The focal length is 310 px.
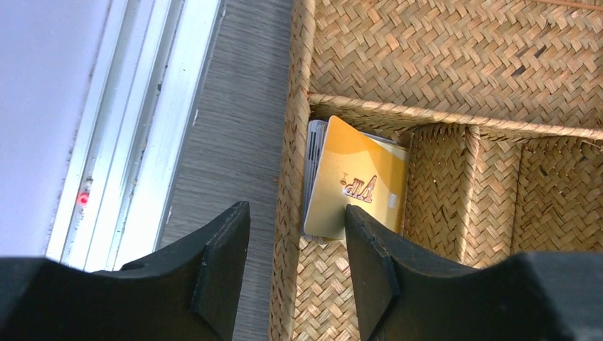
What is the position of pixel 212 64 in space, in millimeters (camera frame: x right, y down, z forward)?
(-54, -65, 187)

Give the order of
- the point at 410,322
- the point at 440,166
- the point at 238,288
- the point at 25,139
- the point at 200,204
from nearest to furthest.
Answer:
the point at 410,322
the point at 238,288
the point at 440,166
the point at 200,204
the point at 25,139

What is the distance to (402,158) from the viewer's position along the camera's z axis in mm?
191

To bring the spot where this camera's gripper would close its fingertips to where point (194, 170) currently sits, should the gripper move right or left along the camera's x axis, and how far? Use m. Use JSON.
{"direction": "left", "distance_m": 0.062}

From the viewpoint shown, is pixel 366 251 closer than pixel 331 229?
Yes

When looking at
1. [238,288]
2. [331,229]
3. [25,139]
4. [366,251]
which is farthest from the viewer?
[25,139]

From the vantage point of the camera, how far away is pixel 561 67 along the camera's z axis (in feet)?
0.709

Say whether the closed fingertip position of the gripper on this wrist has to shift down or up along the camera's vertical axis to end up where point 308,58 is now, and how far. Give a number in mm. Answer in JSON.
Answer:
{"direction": "up", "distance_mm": 67}

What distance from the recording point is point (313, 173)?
0.458 ft

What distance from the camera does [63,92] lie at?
0.699 feet

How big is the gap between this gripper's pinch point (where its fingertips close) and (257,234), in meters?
0.056

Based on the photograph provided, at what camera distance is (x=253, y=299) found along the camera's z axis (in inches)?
7.69

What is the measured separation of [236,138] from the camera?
0.190 m

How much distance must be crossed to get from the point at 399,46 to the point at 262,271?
17.1cm

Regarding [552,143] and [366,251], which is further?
[552,143]

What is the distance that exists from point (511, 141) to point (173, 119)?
0.227m

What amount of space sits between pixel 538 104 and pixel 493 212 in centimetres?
8.3

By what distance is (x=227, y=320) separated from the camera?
0.103 metres

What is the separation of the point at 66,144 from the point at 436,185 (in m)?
0.248

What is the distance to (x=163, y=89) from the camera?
19.9cm

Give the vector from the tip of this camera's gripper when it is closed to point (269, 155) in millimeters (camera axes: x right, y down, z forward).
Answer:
(-17, -28, 44)

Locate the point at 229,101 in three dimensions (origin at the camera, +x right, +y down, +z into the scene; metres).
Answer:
(-0.044, -0.043, 0.189)

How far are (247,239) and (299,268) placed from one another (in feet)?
0.238

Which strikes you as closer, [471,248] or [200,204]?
[200,204]

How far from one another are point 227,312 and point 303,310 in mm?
109

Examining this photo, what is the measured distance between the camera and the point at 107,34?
21.2 centimetres

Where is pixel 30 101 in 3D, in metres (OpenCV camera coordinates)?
(-0.188, -0.049, 0.211)
